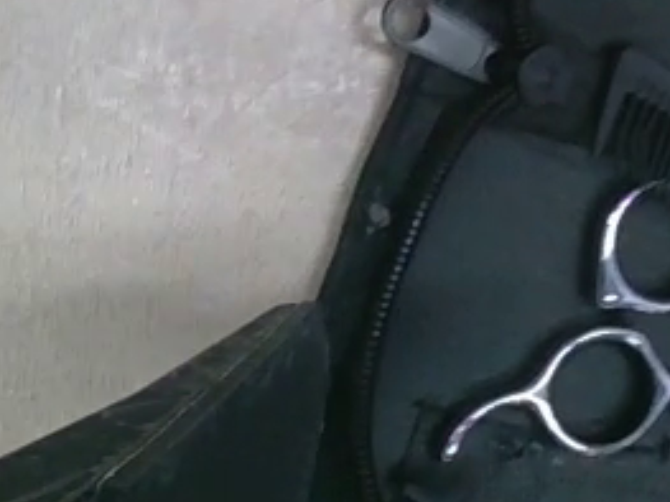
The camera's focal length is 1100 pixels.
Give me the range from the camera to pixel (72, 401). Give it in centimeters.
about 18.7 cm

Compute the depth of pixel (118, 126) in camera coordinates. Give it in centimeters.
about 18.4 cm

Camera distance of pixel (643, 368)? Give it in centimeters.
about 20.8 cm

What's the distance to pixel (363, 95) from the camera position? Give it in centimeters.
about 19.4 cm

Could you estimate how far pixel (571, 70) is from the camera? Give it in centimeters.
about 19.2 cm

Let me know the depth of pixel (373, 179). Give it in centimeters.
about 19.5 cm

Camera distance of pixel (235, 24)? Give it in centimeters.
about 18.7 cm

